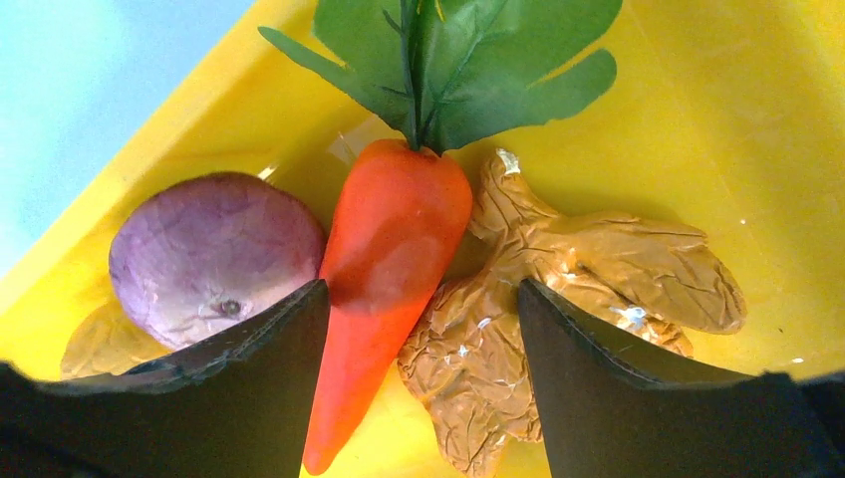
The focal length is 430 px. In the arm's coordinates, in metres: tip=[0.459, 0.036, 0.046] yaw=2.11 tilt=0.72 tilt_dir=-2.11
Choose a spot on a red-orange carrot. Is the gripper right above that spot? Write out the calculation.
Red-orange carrot: at (403, 209)
Where the gripper would land: (424, 290)
Error right in the image ≈ 0.000 m
Error up in the image ≈ 0.031 m
Image right, in the arm's axes = (cos(yaw), sin(yaw)) = (cos(2.11), sin(2.11)) = (-0.513, 0.858)
Image up, in the arm's axes = (-sin(yaw), cos(yaw)) = (-0.858, -0.513)
Move = error right × image right + error up × image up = 0.000 × (-0.513, 0.858) + 0.031 × (-0.858, -0.513) = (-0.027, -0.016) m
Target = tip + move = (0.459, 0.036) + (-0.027, -0.016) = (0.432, 0.020) m
Distance to move = √((-0.027)² + (-0.016)²) = 0.031 m
Lined up (within 0.02 m)? 0.031 ≥ 0.02, so no
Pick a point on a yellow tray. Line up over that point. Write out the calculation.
Yellow tray: at (705, 148)
Where the gripper would land: (424, 290)
Error right in the image ≈ 0.083 m
Error up in the image ≈ 0.048 m
Image right, in the arm's axes = (cos(yaw), sin(yaw)) = (cos(2.11), sin(2.11)) = (-0.513, 0.858)
Image up, in the arm's axes = (-sin(yaw), cos(yaw)) = (-0.858, -0.513)
Move = error right × image right + error up × image up = 0.083 × (-0.513, 0.858) + 0.048 × (-0.858, -0.513) = (-0.084, 0.047) m
Target = tip + move = (0.459, 0.036) + (-0.084, 0.047) = (0.375, 0.083) m
Distance to move = √((-0.084)² + 0.047²) = 0.096 m
Lined up before moving (within 0.02 m)? 0.096 ≥ 0.02, so no
